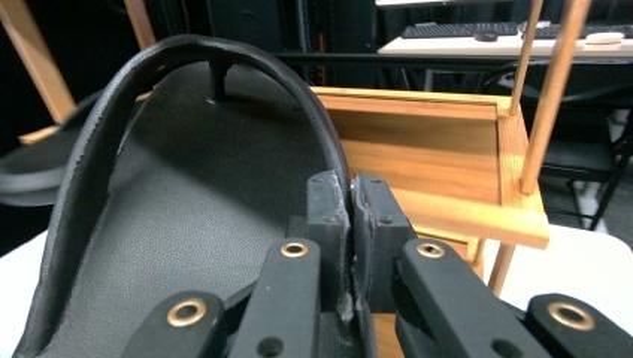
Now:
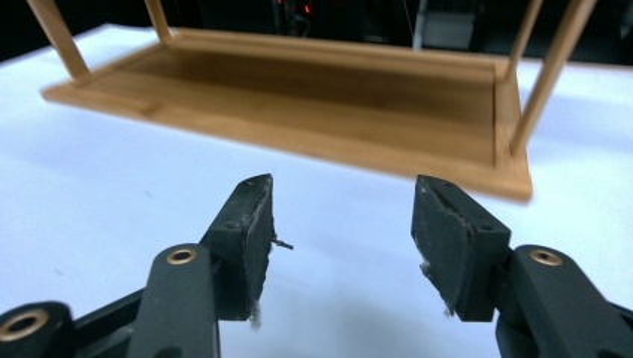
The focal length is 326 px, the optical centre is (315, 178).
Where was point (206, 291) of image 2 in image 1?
on the gripper
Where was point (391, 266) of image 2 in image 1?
out of view
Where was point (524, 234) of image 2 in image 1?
out of view
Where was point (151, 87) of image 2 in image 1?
hidden
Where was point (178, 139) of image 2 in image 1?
hidden
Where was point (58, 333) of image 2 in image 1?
on the gripper
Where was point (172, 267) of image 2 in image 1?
on the gripper
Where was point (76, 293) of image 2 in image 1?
out of view
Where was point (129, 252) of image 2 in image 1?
out of view
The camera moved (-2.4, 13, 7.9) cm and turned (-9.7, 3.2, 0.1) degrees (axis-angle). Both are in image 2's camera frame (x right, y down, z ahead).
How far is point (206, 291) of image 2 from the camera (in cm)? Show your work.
Same point in image 1: it moves with the camera, so can't triangulate
Depth ≈ 5.7 cm
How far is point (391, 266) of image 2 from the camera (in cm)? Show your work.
Same point in image 1: out of view, so can't triangulate
Depth ≈ 17.2 cm
